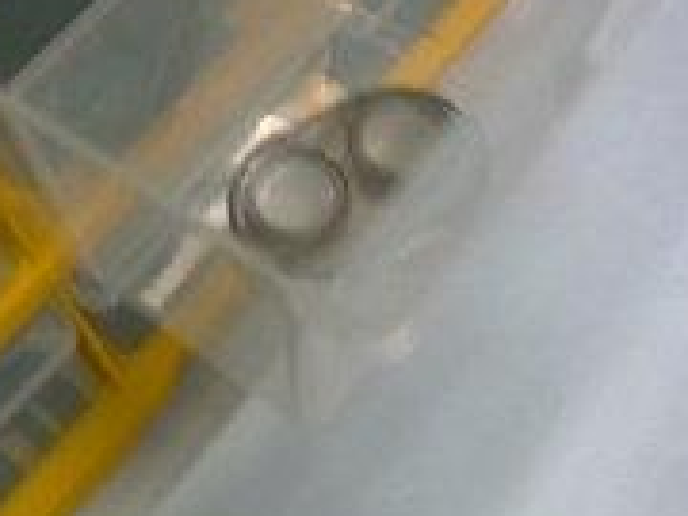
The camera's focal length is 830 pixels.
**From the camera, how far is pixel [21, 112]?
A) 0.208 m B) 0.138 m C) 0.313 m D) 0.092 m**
B

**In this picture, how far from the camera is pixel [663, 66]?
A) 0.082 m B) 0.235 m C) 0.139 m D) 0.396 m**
D

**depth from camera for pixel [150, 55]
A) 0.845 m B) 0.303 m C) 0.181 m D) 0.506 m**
C

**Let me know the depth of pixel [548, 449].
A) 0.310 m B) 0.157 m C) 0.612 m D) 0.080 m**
A

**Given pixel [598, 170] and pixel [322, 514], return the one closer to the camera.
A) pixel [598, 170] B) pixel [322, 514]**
B

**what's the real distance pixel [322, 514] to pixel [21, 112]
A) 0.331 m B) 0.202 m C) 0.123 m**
B

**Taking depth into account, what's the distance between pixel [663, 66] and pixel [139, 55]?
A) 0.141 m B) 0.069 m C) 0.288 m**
C

